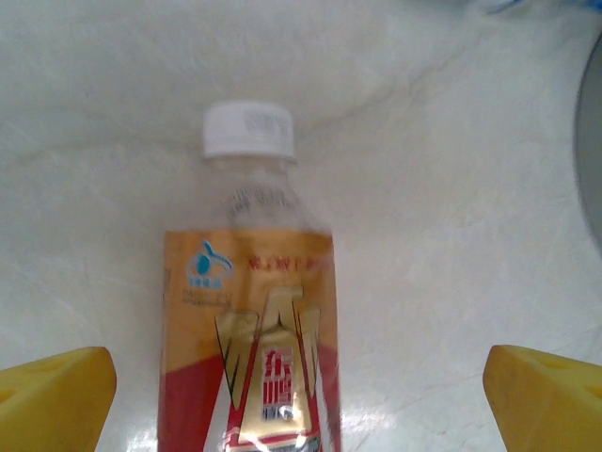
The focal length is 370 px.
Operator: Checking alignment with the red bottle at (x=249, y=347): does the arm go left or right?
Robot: left
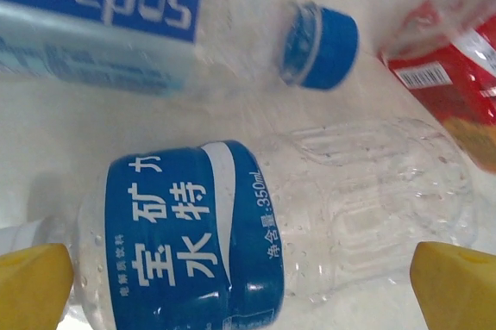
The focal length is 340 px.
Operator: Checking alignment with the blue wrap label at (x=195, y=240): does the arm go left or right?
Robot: left
